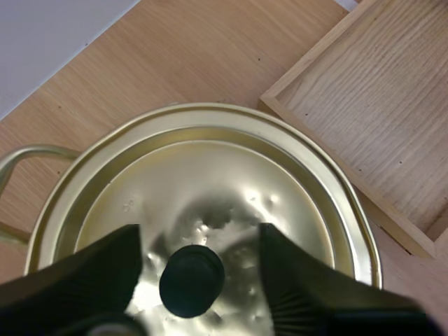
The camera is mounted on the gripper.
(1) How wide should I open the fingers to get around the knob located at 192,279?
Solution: For the knob located at 192,279, the width is 2.4 cm.
